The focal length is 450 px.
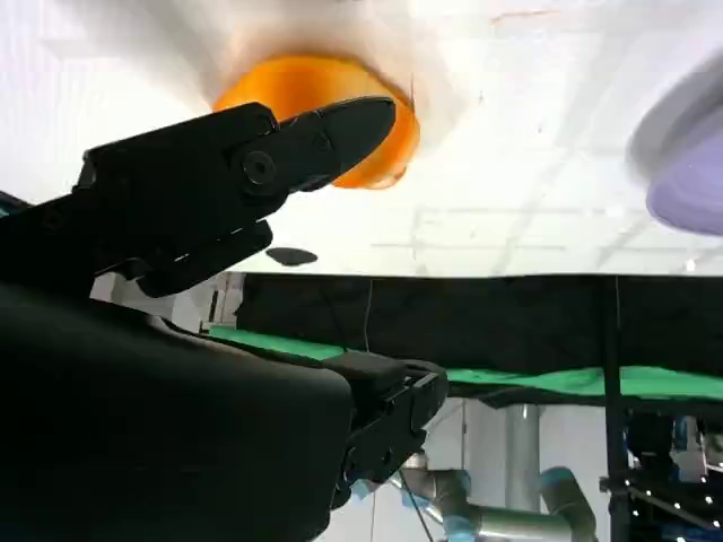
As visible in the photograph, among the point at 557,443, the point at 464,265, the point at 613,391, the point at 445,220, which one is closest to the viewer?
the point at 445,220

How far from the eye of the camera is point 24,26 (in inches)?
7.42

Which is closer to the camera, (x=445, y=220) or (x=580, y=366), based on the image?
(x=445, y=220)

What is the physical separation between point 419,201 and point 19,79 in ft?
0.800

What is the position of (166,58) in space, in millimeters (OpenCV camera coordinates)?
(-88, -99, 199)

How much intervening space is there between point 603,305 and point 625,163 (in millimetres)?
585

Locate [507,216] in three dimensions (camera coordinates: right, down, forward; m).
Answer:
(0.113, -0.046, 0.342)

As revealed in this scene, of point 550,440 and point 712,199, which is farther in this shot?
point 550,440

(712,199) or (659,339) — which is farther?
(659,339)

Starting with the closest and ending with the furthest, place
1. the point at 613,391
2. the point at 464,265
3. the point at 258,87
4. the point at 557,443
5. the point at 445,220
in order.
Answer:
the point at 258,87
the point at 445,220
the point at 464,265
the point at 613,391
the point at 557,443

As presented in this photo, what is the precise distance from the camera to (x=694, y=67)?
182 millimetres

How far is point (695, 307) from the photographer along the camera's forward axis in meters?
0.738

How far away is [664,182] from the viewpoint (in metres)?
0.239

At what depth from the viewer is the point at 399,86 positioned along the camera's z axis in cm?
20.6

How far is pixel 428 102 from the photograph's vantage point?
21.6 cm

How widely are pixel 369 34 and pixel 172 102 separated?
0.114 metres

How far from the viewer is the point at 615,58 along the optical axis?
180mm

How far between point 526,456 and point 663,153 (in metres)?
1.318

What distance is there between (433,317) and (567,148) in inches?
22.05

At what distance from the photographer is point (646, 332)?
2.464 ft

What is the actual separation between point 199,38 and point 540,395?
0.901m

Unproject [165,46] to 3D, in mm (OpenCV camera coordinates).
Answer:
(-86, -101, 193)

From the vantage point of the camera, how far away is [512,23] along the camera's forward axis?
0.547ft
